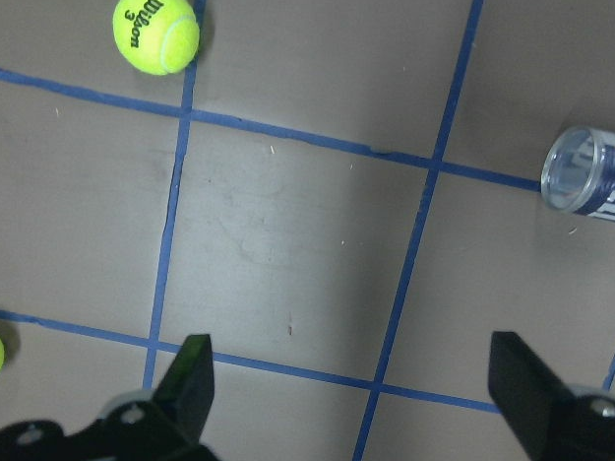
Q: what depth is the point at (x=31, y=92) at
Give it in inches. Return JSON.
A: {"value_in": 16.7}
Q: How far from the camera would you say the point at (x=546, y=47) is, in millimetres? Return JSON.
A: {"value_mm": 407}
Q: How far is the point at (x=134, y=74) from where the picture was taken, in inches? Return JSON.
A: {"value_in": 16.5}
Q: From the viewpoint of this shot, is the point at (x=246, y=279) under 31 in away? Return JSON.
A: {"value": true}
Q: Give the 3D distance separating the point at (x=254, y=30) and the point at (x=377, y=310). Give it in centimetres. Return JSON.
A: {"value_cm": 29.0}
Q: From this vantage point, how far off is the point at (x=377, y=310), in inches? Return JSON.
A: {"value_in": 18.3}
